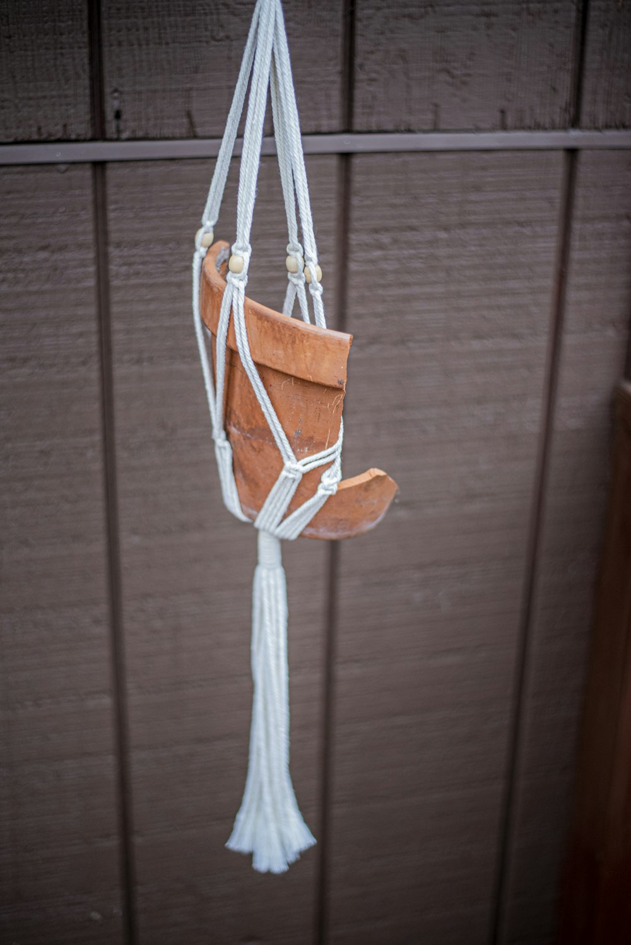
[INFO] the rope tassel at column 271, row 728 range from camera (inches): 41
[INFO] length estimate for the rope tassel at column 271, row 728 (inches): 10
